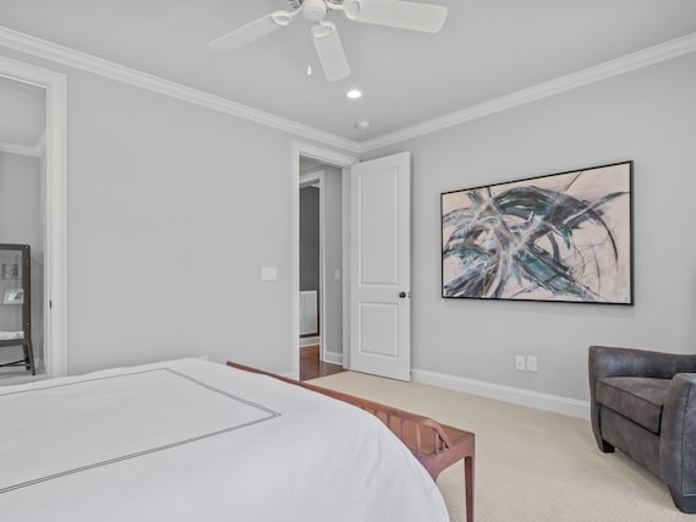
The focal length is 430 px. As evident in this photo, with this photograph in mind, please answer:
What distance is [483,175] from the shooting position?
3.79 m

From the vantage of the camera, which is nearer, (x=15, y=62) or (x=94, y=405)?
(x=94, y=405)

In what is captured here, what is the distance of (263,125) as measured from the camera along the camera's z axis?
391 centimetres

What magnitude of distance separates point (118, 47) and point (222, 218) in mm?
1390

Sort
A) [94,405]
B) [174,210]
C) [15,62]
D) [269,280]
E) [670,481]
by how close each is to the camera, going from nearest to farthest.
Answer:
[94,405] → [670,481] → [15,62] → [174,210] → [269,280]

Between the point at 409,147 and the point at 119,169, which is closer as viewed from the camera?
the point at 119,169

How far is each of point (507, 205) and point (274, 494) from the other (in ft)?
10.1

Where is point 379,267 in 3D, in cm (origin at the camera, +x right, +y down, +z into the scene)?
(33, 6, 443)

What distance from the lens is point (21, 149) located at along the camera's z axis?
4433mm

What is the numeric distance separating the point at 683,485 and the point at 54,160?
3.84m

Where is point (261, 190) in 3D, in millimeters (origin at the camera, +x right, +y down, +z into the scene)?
(-788, -644, 3877)

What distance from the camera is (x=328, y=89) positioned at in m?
3.39

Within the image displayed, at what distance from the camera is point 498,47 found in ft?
9.06

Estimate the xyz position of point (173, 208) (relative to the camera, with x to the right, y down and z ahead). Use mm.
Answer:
(-1344, -404, 3276)

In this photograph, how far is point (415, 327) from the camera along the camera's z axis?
168 inches

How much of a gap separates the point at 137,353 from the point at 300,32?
2.42 m

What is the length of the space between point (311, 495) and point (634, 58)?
3366mm

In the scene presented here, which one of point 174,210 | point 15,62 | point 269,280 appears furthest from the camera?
point 269,280

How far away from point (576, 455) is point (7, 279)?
513cm

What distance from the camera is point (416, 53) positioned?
282cm

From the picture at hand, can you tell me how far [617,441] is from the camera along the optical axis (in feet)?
7.84

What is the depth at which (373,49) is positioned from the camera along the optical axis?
2.77 m

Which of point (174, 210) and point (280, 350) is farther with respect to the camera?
point (280, 350)
